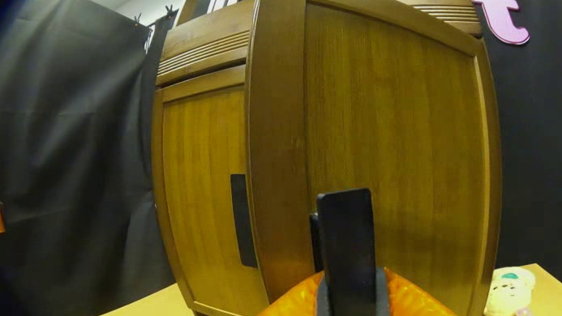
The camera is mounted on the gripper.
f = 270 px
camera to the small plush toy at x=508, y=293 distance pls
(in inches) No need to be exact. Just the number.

13

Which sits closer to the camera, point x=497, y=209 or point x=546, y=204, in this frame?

point x=497, y=209

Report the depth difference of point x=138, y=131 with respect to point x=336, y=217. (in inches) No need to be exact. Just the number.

33

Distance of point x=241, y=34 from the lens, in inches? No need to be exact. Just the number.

15

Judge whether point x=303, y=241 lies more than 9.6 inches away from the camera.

Nope

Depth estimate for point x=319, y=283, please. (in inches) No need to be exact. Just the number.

5

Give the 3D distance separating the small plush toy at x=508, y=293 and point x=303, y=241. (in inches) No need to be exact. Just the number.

23

